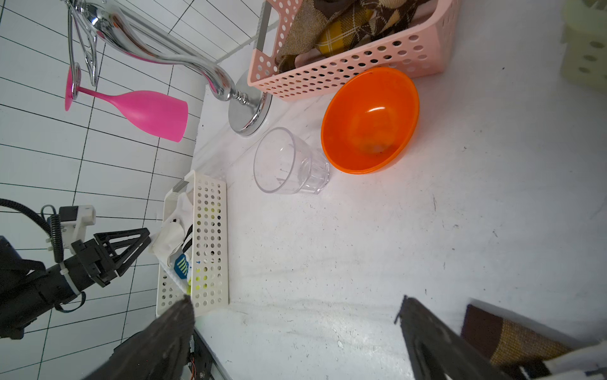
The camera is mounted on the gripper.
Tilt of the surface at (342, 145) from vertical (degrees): 29
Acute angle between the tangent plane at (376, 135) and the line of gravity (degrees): 79
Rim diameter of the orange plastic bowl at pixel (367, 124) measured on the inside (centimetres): 10.1
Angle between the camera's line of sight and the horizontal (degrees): 48
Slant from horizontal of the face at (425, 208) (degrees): 0
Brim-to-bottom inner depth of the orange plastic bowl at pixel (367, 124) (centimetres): 4.6
